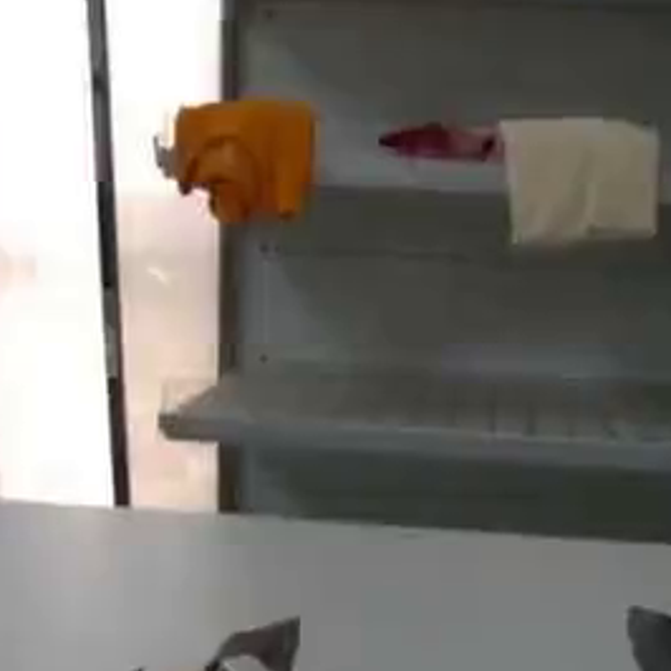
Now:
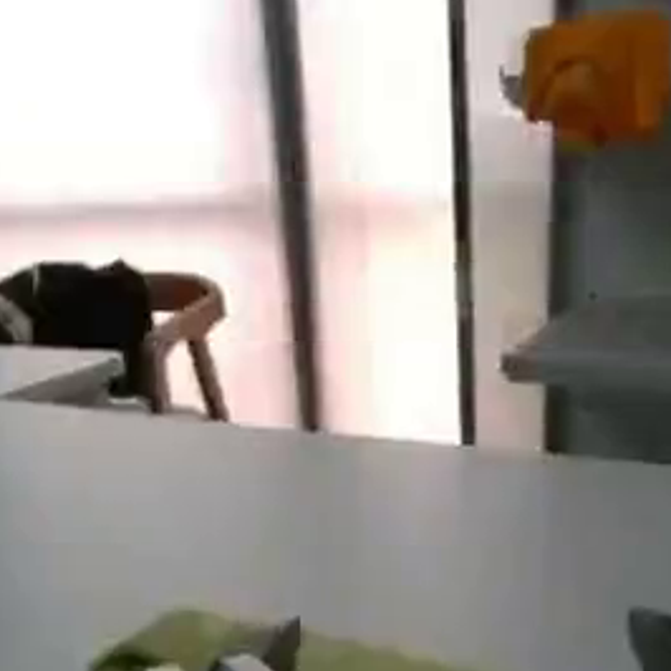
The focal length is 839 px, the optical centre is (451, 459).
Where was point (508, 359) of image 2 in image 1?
[165, 418]
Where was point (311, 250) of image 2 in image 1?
out of view
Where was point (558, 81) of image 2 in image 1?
[208, 157]
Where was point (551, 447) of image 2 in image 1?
[228, 506]
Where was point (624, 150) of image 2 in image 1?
[287, 224]
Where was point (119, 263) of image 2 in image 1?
out of view
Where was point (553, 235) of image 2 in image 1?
[223, 299]
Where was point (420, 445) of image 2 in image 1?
[24, 502]
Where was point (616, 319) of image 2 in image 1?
[280, 381]
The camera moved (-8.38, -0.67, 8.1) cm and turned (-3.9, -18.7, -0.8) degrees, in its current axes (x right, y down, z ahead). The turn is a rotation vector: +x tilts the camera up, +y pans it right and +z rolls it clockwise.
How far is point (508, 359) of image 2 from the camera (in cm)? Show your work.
Match in image 1: (165, 418)
Lens distortion: small
Without the rotation = (165, 418) rotated by (3.9, 18.7, 0.8) degrees = (449, 362)
Disparity in x = 449 − 508 = -59 px
Pixels from centre = 449 − 451 = -2 px
Depth = (focal length × move right − pixels from centre × move ahead) ÷ disparity = (839 × (-8.38) − (-2) × 8.1) ÷ (-59) = (-7030.82 − (-16.2)) ÷ (-59) = -7014.62 ÷ (-59) = 118.9 cm
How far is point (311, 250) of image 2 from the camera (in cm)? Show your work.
Match in image 1: out of view, so can't triangulate
Depth by eye ≈ 194.9 cm
